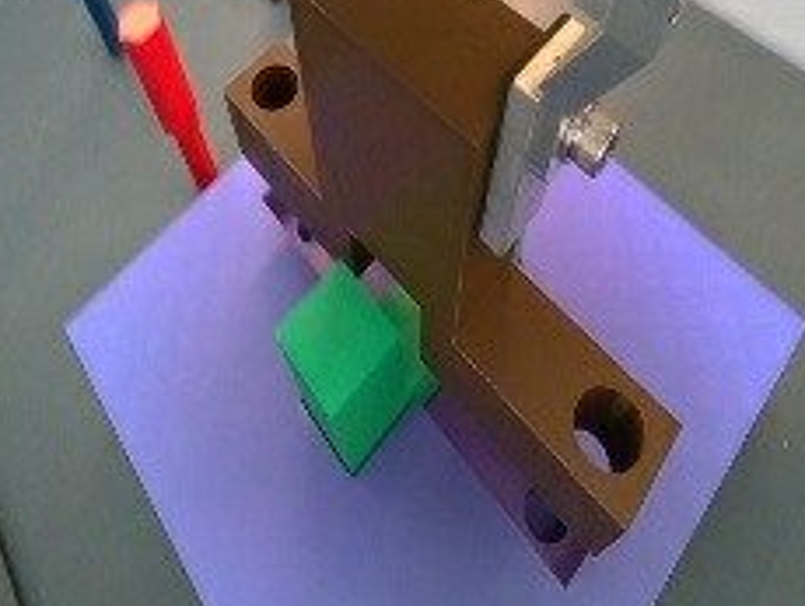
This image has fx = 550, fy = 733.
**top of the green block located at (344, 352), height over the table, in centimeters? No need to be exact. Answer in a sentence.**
Its top is 11 centimeters up.

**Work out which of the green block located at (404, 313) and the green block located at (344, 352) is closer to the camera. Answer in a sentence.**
The green block located at (344, 352) sits closer.

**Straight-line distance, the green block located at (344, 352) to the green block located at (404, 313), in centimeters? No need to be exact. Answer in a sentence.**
I'd say 6 centimeters.

